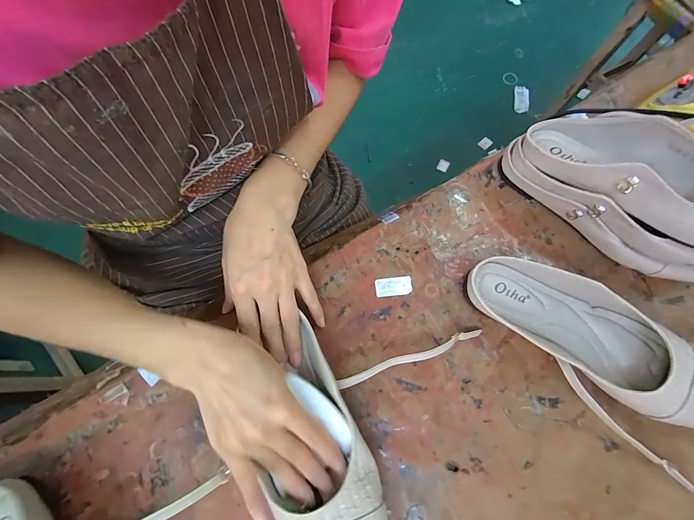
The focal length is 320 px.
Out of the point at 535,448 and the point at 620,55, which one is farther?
the point at 620,55

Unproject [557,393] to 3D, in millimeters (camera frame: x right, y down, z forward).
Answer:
(209, 133, 316)

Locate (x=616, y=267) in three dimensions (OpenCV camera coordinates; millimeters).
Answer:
(305, 8, 359)

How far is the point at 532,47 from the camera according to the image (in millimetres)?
1479

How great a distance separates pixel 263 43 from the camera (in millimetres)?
205

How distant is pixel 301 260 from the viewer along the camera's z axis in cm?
31.2

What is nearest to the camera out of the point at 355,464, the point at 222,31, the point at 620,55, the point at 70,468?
the point at 222,31

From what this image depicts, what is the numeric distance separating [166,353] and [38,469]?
0.189 metres

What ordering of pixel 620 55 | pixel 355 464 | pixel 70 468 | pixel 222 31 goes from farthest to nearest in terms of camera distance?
pixel 620 55, pixel 70 468, pixel 355 464, pixel 222 31

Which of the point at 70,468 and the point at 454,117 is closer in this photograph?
the point at 70,468

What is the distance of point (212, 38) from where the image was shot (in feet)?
0.617

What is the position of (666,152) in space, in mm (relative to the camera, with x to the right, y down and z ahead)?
(316, -107, 314)

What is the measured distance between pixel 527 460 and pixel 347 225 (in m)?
0.332

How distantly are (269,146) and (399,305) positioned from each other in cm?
20.6

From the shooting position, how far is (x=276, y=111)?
248mm

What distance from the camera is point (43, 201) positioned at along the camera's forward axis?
197 millimetres

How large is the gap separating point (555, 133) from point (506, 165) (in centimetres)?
5.6

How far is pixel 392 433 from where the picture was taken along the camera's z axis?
0.304m

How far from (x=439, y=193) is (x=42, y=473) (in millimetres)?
495

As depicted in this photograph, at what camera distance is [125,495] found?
29.2 cm

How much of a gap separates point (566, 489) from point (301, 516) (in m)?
0.241

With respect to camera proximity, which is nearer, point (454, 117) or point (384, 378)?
point (384, 378)

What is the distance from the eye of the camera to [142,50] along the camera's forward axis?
0.486ft
